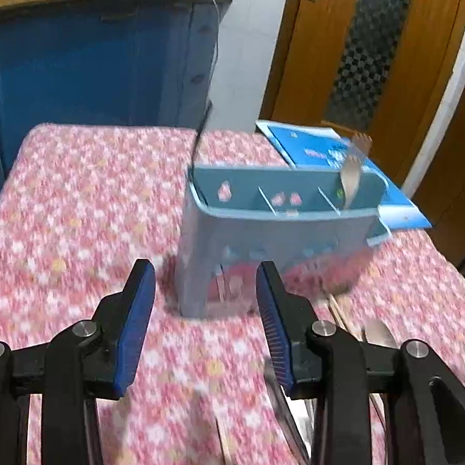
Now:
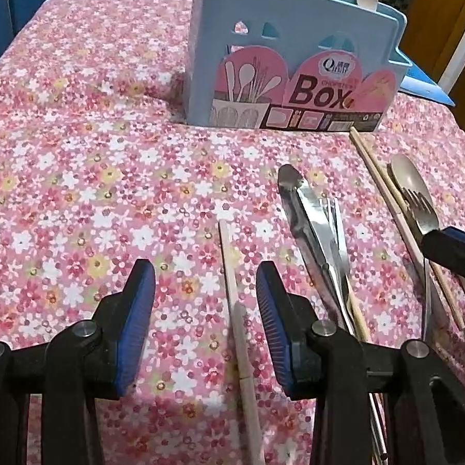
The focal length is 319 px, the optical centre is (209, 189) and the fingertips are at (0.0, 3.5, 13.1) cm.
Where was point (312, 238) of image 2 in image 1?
[293, 425]
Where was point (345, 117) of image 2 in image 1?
[324, 291]
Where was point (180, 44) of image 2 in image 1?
[168, 212]
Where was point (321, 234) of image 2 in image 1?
[300, 423]
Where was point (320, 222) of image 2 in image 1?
[300, 415]
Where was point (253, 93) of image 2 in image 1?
[241, 295]
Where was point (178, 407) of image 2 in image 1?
out of view
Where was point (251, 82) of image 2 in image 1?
[240, 288]
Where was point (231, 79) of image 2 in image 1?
[221, 288]
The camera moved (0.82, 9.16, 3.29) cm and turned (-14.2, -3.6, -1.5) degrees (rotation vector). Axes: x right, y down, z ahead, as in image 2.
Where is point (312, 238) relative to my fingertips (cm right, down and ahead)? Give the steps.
Match in image 1: (293, 425)
Lens distortion: too large to triangulate
Depth by eye ≈ 17.4 cm
Right of the camera ≈ 5.9 cm
Down from the camera ≈ 2.9 cm
From the fingertips = (right, down, depth) - fingertips = (5.9, 2.9, 17.4) - (0.0, 3.5, 13.1) = (5.9, -0.6, 4.3) cm
Between the fingers? no
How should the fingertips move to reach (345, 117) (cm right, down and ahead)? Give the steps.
Match in image 1: (324, 291)
Lens distortion: too large to triangulate
Depth by eye ≈ 24.9 cm
Right of the camera ≈ 11.6 cm
Down from the camera ≈ -6.1 cm
From the fingertips = (right, down, depth) - fingertips = (11.6, -6.1, 24.9) - (0.0, 3.5, 13.1) = (11.6, -9.6, 11.8) cm
Between the fingers? no
